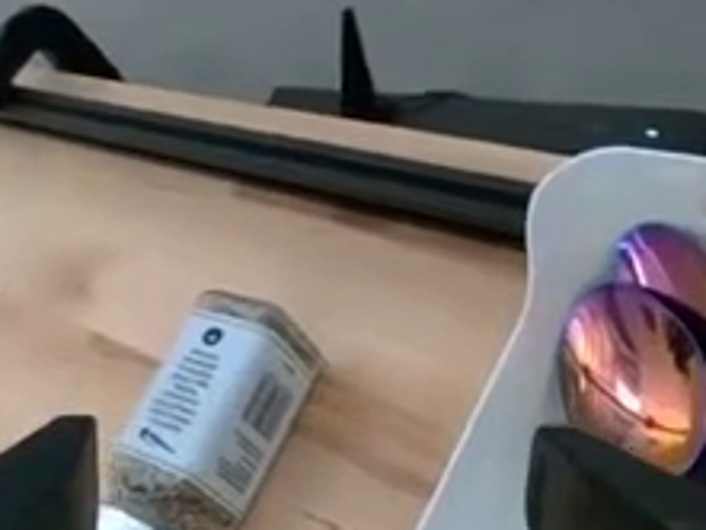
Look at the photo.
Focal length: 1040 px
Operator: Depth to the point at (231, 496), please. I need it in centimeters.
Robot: 38.2 centimeters
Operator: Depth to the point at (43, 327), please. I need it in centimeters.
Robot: 50.8 centimeters
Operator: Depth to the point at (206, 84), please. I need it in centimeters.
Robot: 204.9 centimeters
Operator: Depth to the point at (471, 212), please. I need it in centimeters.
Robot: 41.5 centimeters
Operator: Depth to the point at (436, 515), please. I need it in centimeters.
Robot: 30.2 centimeters
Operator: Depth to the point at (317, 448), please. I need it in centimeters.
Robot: 40.0 centimeters
